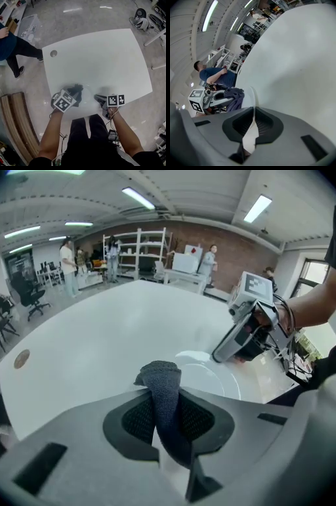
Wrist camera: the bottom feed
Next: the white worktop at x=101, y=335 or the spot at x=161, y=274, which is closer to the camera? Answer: white worktop at x=101, y=335
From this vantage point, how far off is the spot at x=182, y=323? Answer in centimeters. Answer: 32.2
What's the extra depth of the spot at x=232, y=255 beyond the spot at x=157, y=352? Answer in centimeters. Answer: 251.5
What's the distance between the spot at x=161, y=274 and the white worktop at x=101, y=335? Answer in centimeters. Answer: 393.0
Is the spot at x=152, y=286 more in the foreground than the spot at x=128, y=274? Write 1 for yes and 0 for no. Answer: 1
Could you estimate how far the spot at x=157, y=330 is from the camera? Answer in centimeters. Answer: 27.1
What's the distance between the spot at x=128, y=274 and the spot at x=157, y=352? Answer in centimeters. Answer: 511.4
